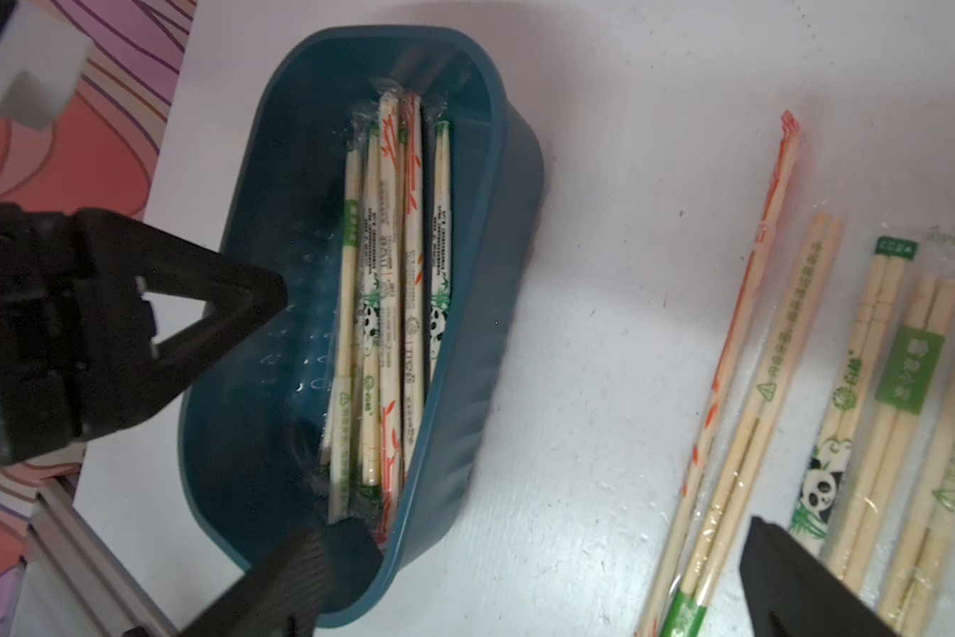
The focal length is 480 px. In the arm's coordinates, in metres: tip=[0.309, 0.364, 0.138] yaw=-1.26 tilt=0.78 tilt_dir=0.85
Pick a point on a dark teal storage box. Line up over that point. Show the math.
Dark teal storage box: pixel (257, 402)
Where the gripper would land: (675, 461)
Offset right in the image ~ -0.254 m
Offset up in the image ~ 0.017 m
Image right, in the arm's axes = (cos(yaw), sin(yaw)) = (cos(-1.26), sin(-1.26)) = (0.306, -0.952)
Image up, in the arm's axes = (-sin(yaw), cos(yaw)) = (0.952, 0.306)
Move = offset right * image right + offset up * image up = -0.254 * (0.306, -0.952) + 0.017 * (0.952, 0.306) = (-0.062, 0.247) m
Target = tip + move = (0.309, 0.364) + (-0.062, 0.247) = (0.247, 0.611) m
Length of the move = sqrt((-0.062)**2 + 0.247**2) = 0.255 m
Lined up before the move (within 0.02 m)? 0.255 >= 0.02, so no
